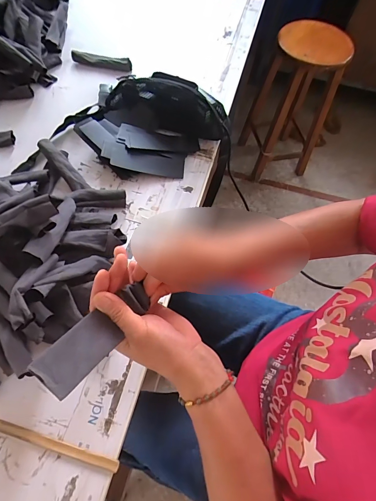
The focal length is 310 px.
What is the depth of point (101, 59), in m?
0.756
